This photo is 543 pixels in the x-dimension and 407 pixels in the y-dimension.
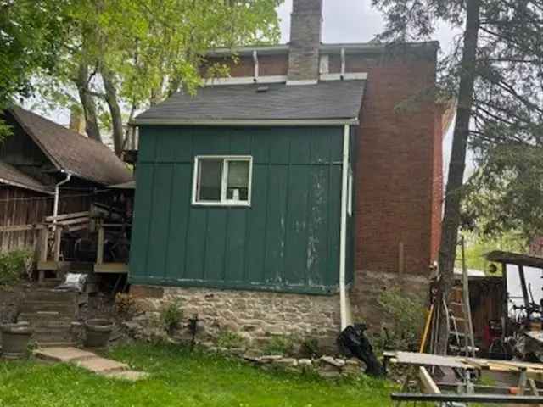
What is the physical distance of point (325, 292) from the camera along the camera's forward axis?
31.9 feet

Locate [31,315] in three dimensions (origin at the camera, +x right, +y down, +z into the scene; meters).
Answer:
(-4.42, 2.06, 9.61)

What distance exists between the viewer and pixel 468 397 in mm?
2971

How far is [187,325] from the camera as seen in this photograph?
1038 centimetres

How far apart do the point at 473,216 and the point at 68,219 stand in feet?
33.2

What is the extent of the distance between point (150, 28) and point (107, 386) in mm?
8398

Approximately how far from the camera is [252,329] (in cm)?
1015

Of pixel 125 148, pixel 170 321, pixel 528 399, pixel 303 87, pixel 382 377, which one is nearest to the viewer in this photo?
pixel 528 399

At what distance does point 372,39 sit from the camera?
10.9 m

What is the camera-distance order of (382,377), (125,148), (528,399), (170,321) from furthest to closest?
(125,148), (170,321), (382,377), (528,399)

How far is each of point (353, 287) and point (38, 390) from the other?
7.02 m

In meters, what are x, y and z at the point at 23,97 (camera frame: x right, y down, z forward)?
(-5.66, -2.41, 11.89)

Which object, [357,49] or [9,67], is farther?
[357,49]

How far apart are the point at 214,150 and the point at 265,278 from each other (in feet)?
9.15

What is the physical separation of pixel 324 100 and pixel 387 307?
451 centimetres

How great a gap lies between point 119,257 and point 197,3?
7.12 metres

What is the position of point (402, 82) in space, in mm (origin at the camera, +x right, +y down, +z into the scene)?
(3064, -2826, 12188)

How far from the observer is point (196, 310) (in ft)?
34.1

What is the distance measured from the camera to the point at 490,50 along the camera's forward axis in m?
9.80

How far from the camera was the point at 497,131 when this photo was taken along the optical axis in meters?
9.41

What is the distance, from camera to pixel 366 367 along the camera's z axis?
885 cm

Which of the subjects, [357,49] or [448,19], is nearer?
[448,19]
